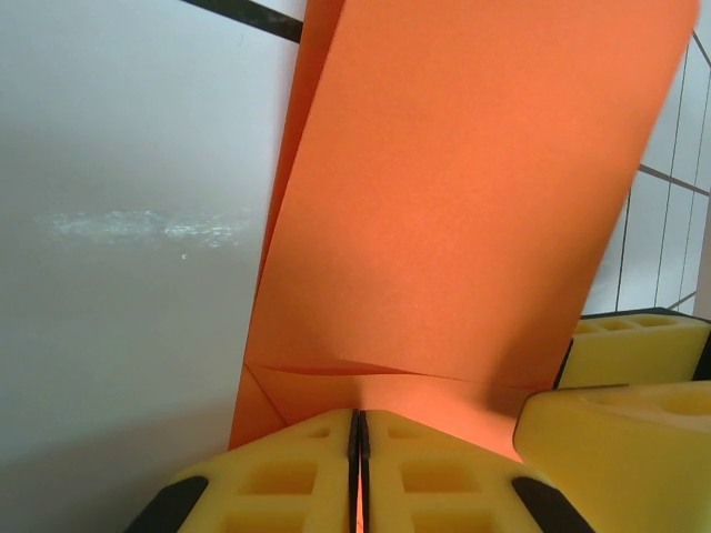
Query: the table @ <111, 355> or the spot at pixel <584, 225> nearer to camera
Result: the table @ <111, 355>
Query: Give me the range from the camera to the spot at pixel <450, 209>. Round it.
Result: ~4 inches
Query: which one closer to camera, the spot at pixel <649, 279> or the spot at pixel <237, 108>?
Result: the spot at pixel <237, 108>
